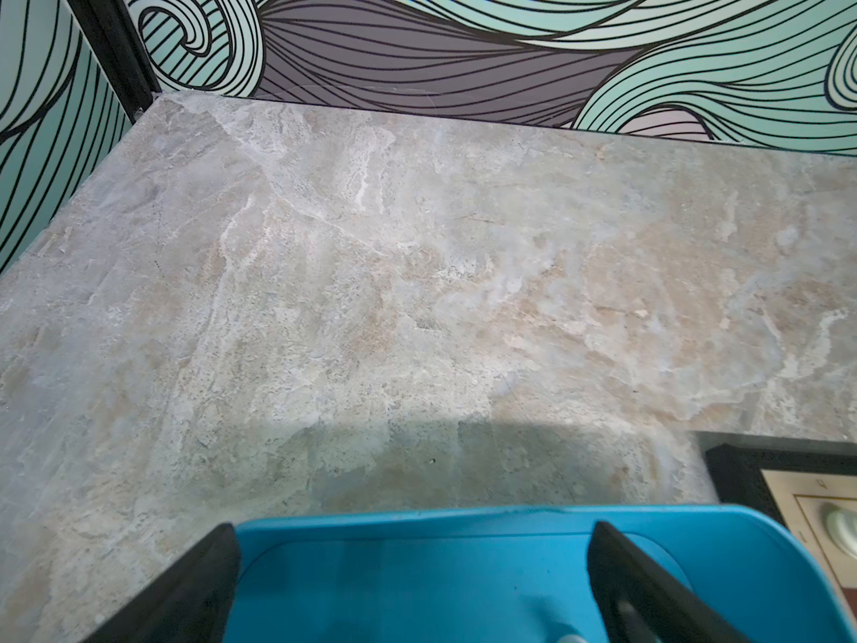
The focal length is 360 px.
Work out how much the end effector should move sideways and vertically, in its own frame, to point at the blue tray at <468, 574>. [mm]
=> Move 23 millimeters to the right and 58 millimeters down.
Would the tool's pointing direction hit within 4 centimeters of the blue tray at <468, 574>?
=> no
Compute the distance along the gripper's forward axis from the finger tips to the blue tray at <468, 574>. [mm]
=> Roughly 27 millimeters ahead of the tips.
